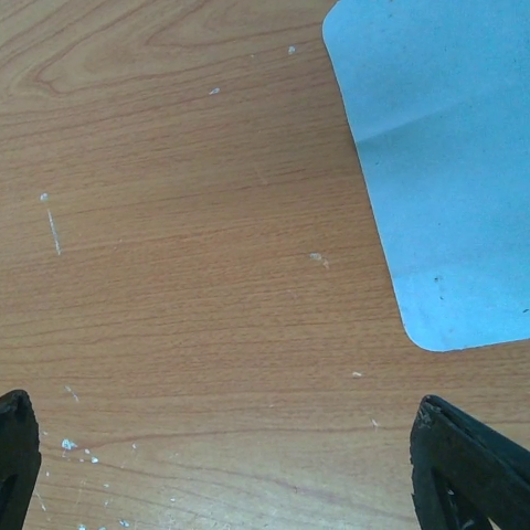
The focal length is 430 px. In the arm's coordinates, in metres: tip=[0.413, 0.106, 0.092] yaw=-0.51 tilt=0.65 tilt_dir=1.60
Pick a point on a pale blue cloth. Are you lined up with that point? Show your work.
Pale blue cloth: pixel (456, 87)
Spot straight below the gripper: (299, 356)
Gap right in the image ~ 0.058 m
Gap up in the image ~ 0.097 m
Image right, in the arm's axes = (cos(yaw), sin(yaw)) = (cos(-0.51), sin(-0.51)) = (0.873, -0.488)
Image up, in the arm's axes = (-sin(yaw), cos(yaw)) = (0.488, 0.873)
Move = gap right * image right + gap up * image up = 0.058 * (0.873, -0.488) + 0.097 * (0.488, 0.873) = (0.098, 0.056) m
Target = tip + move = (0.413, 0.106) + (0.098, 0.056) = (0.511, 0.162) m
Length of the move = sqrt(0.098**2 + 0.056**2) = 0.113 m
Lined up (within 0.02 m)? 0.113 >= 0.02, so no
